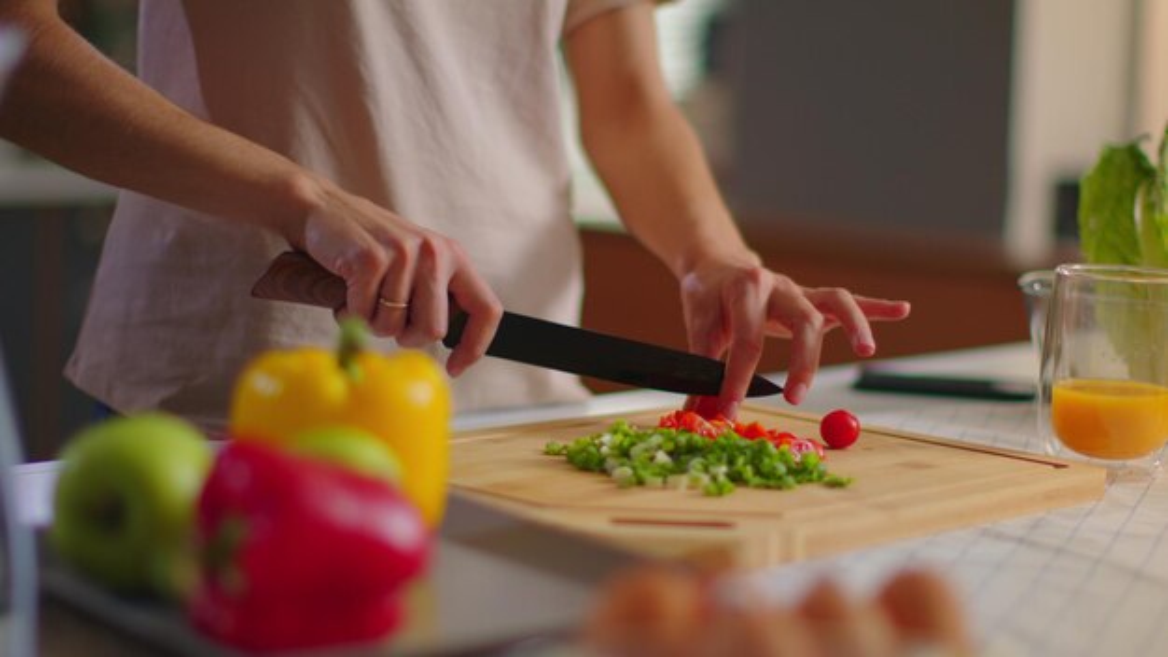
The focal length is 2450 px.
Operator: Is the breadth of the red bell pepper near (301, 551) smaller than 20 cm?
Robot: yes
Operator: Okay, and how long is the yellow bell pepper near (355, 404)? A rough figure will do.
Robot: 9 cm
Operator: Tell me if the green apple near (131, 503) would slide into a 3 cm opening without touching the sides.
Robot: no
